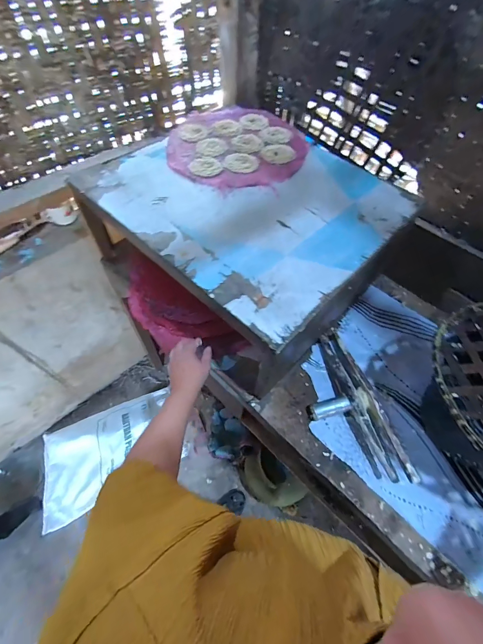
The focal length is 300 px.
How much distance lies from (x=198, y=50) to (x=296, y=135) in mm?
450

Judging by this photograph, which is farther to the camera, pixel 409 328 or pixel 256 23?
pixel 256 23

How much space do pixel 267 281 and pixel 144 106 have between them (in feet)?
2.443

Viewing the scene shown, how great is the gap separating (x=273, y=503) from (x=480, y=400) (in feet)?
2.729

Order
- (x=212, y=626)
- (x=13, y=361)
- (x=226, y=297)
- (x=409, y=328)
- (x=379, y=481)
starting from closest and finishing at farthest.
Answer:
1. (x=212, y=626)
2. (x=226, y=297)
3. (x=379, y=481)
4. (x=409, y=328)
5. (x=13, y=361)

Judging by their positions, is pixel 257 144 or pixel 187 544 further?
pixel 257 144

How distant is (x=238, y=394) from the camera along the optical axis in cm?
67.7

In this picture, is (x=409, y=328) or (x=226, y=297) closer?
(x=226, y=297)

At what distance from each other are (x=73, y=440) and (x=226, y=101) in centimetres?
138.4

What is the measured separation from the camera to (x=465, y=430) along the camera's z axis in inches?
17.16

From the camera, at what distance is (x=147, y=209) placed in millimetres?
615

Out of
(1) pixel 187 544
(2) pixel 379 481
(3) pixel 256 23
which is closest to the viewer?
(1) pixel 187 544

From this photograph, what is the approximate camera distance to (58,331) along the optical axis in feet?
3.294

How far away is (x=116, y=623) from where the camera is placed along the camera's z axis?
0.160 meters

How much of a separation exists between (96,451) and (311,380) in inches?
40.15

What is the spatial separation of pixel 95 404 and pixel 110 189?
106.9cm

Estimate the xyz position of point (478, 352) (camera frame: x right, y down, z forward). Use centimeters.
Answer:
(39.3, 5.1, 50.5)

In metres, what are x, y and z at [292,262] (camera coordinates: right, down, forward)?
(0.094, -0.109, 0.557)

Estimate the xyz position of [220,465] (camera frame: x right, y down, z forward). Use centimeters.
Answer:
(-8.8, 59.2, 125.5)

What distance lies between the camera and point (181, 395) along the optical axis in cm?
48.7

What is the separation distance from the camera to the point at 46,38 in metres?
0.687

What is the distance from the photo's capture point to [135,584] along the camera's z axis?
17.6 cm

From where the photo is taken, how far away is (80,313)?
1.016 m
